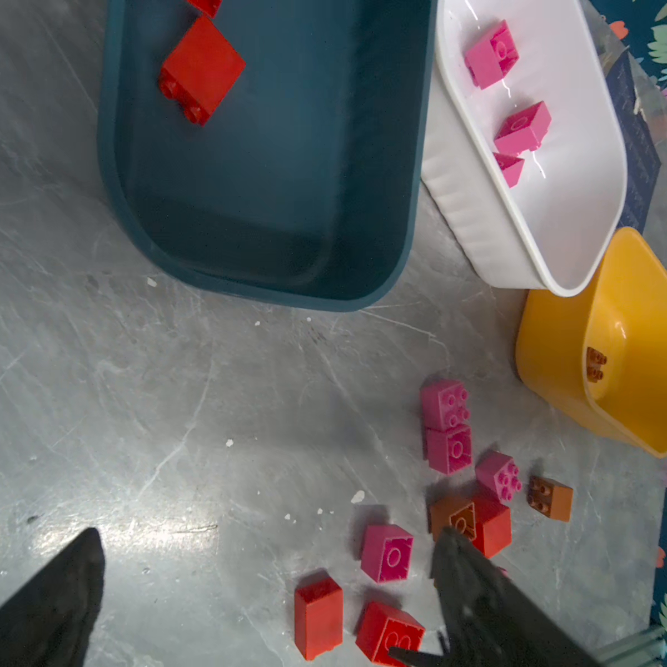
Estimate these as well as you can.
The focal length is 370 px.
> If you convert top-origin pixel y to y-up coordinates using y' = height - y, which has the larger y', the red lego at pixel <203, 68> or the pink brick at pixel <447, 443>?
the red lego
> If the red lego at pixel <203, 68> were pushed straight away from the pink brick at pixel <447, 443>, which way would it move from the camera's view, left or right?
left
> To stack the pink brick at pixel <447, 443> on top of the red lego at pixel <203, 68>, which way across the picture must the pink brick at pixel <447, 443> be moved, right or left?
left
